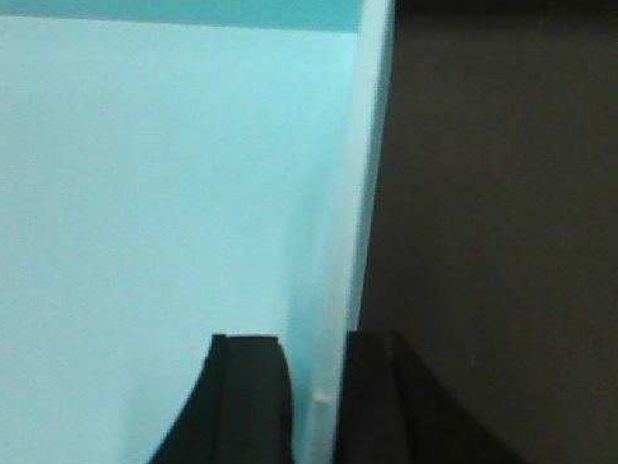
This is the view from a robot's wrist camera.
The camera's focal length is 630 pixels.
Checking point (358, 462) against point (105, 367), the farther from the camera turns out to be point (105, 367).
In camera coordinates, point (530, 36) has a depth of 0.75 m.
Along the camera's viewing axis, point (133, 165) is 0.22 m out.
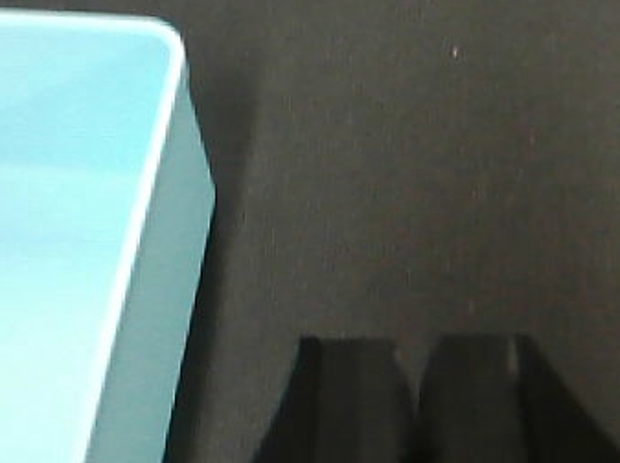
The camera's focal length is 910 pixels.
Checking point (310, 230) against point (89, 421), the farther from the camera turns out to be point (310, 230).
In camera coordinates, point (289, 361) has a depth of 0.35 m.
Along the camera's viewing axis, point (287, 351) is 0.36 m out.
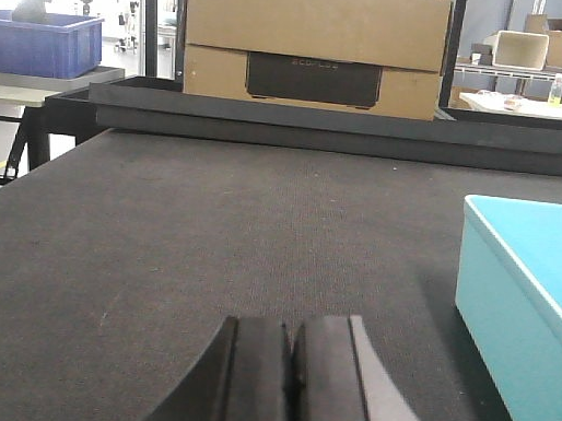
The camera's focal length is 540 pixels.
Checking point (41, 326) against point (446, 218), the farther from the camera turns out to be point (446, 218).
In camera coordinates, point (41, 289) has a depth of 0.45 m.
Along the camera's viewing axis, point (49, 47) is 1.47 m out.
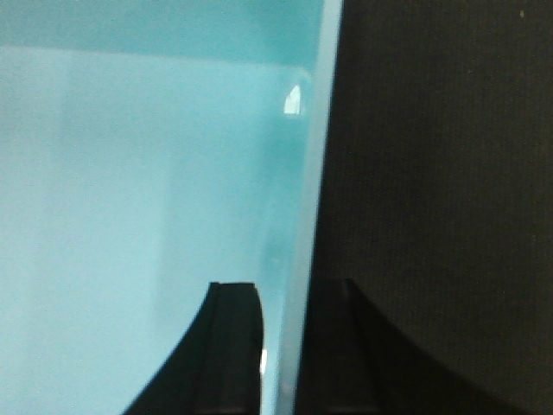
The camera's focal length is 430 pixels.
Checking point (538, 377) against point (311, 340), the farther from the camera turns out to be point (538, 377).
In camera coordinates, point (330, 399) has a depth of 0.07 m.
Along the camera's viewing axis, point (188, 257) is 0.20 m out.
